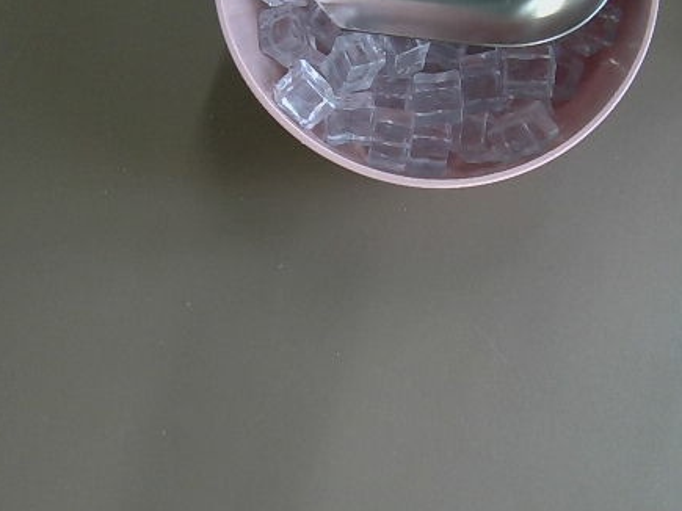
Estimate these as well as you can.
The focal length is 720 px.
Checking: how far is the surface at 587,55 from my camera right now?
339 millimeters
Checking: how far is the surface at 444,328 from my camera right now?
396 millimeters
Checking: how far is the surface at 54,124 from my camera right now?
415 millimeters
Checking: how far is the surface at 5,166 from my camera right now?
415 millimeters
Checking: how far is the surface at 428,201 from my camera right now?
403 millimeters
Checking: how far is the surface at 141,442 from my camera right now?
399 millimeters
